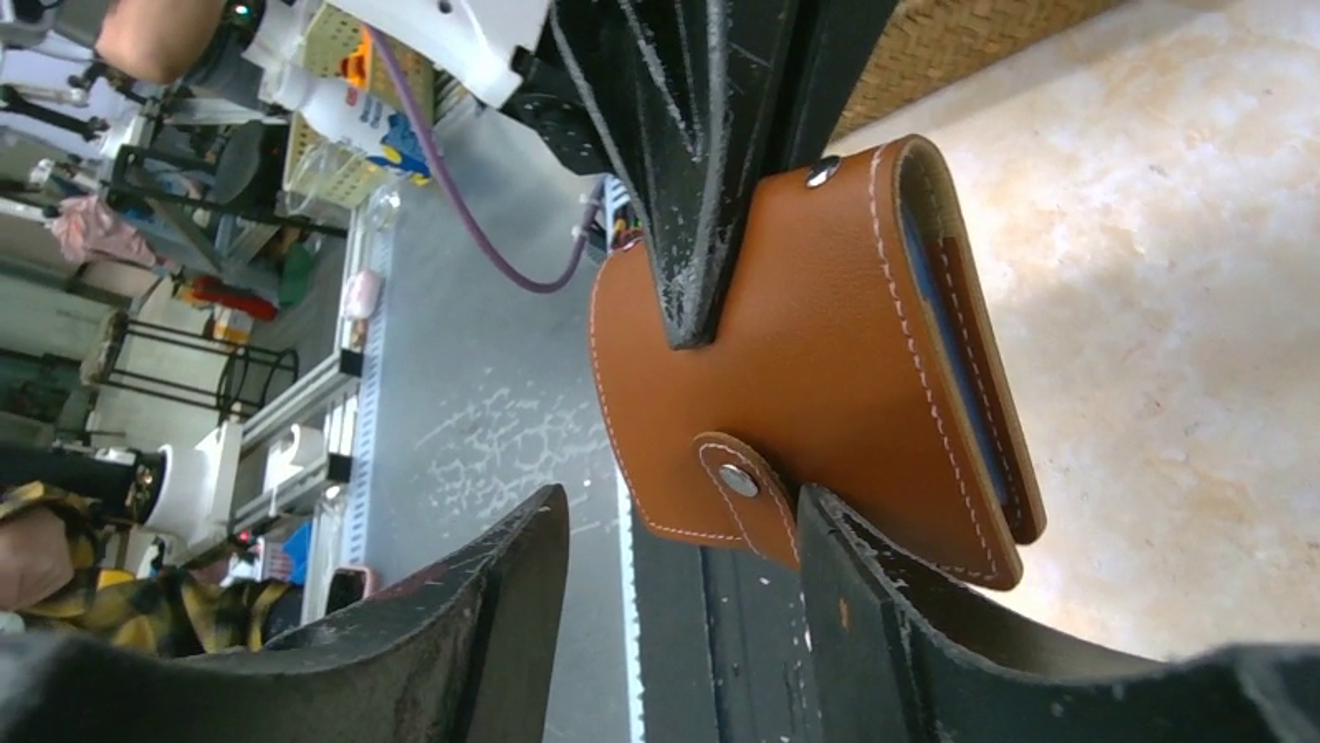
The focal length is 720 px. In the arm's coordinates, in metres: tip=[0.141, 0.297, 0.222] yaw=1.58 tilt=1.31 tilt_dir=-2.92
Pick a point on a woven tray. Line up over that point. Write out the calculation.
Woven tray: pixel (946, 37)
Spot straight below the gripper: (723, 512)
Offset right in the image ≈ 0.027 m
Offset up in the image ≈ 0.259 m
Image right, in the arm's axes = (cos(yaw), sin(yaw)) = (cos(1.58), sin(1.58)) = (-0.009, 1.000)
Image up, in the arm's axes = (-sin(yaw), cos(yaw)) = (-1.000, -0.009)
Move = offset right × image right + offset up × image up = 0.027 × (-0.009, 1.000) + 0.259 × (-1.000, -0.009) = (-0.259, 0.025) m
Target = tip + move = (0.141, 0.297) + (-0.259, 0.025) = (-0.118, 0.322) m
Distance to move = √((-0.259)² + 0.025²) = 0.260 m
Lined up to begin with (within 0.02 m)? 0.260 ≥ 0.02, so no
